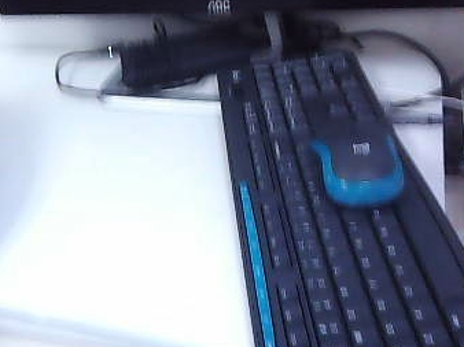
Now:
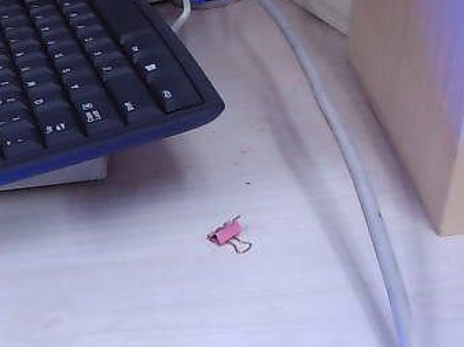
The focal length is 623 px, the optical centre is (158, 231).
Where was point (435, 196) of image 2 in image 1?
out of view
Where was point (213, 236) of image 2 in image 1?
out of view
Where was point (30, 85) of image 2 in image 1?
[358, 339]
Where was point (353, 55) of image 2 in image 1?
out of view
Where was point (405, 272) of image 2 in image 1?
out of view
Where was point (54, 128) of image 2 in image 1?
out of view
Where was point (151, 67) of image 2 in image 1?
out of view
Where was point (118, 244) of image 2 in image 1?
out of view
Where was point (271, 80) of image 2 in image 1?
out of view
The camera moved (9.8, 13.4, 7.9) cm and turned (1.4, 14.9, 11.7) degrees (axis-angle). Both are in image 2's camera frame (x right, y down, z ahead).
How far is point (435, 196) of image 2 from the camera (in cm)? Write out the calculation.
Match in image 1: out of view, so can't triangulate
Depth by eye ≈ 31.1 cm
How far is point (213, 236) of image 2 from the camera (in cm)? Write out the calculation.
Match in image 1: out of view, so can't triangulate
Depth by eye ≈ 32.9 cm
